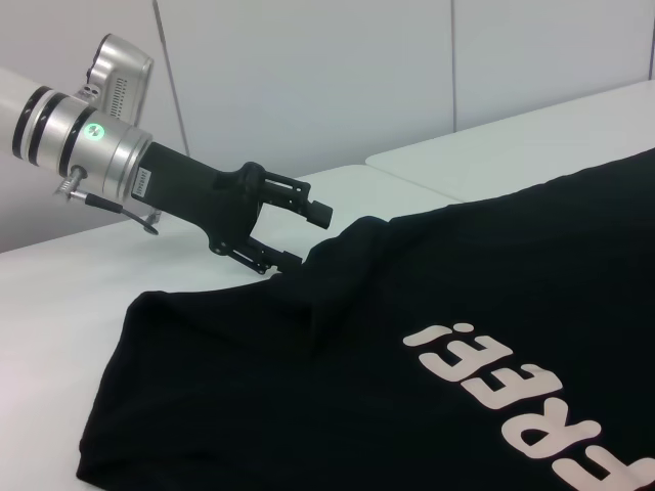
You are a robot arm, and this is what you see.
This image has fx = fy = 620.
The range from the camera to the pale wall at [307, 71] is 81.5 cm.
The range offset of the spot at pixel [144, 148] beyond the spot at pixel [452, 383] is 11.0 cm.
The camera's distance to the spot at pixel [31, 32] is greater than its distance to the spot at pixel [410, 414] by 32.8 cm.
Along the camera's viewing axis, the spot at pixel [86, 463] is 34.5 cm out.
